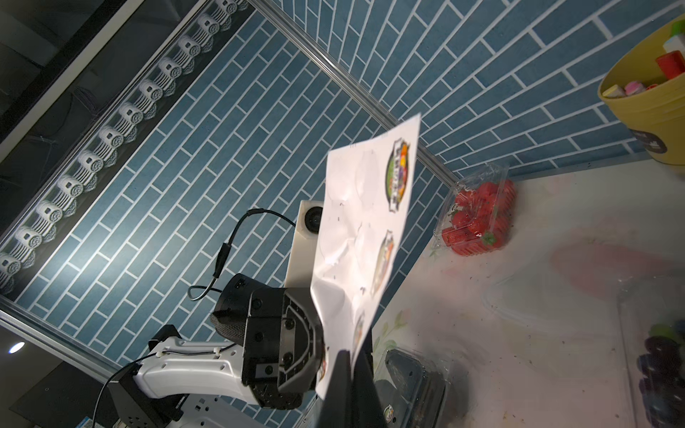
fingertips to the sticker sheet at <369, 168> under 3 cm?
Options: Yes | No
No

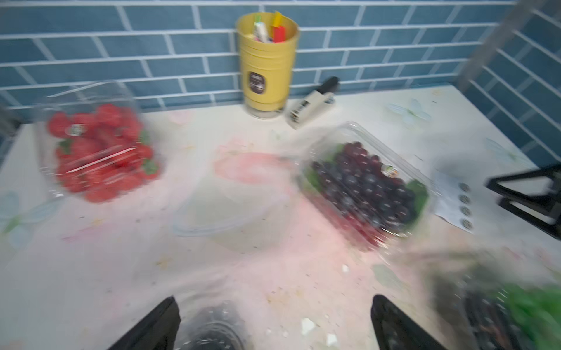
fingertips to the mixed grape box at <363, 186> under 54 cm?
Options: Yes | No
Yes

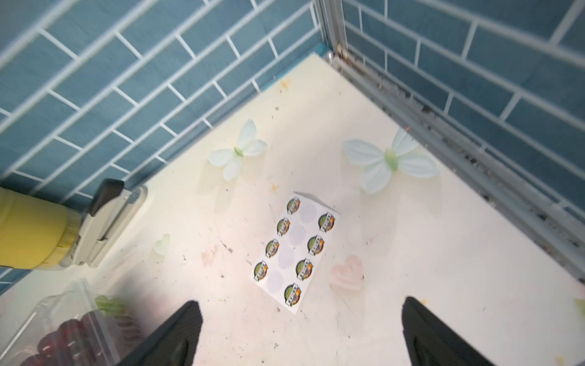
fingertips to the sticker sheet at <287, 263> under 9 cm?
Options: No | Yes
No

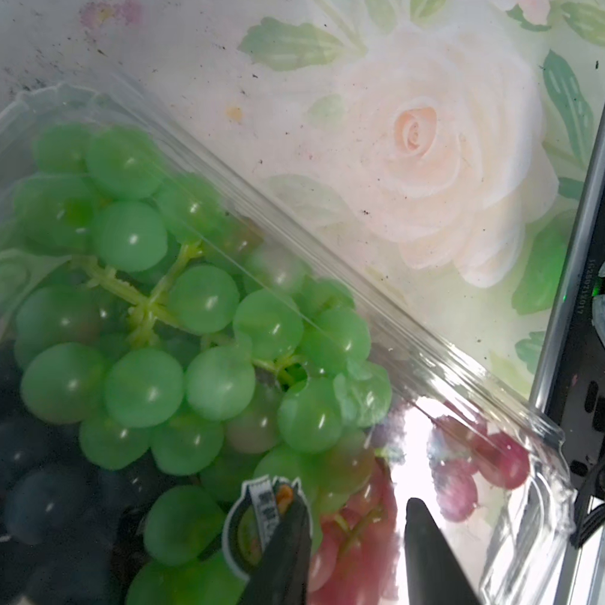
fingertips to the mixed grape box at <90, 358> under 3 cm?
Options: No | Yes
No

